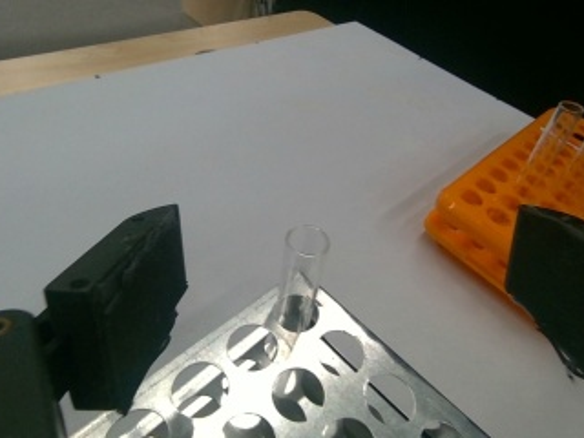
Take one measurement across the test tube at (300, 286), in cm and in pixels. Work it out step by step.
True size ≈ 1.4 cm
Opposite edges: (279, 282), (317, 290)
Size in pixels = √((317 − 279)² + (290 − 282)²) = 39 px
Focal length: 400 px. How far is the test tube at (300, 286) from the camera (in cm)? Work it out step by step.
Distance from the camera = focal length × true size ÷ size in pixels = 400 × 1.4 ÷ 39 = 14.4 cm
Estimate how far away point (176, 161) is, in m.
0.316
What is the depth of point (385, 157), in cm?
37.0
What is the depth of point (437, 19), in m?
1.123
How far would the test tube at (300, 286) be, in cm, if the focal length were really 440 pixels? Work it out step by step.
Distance from the camera = focal length × true size ÷ size in pixels = 440 × 1.4 ÷ 39 = 15.8 cm
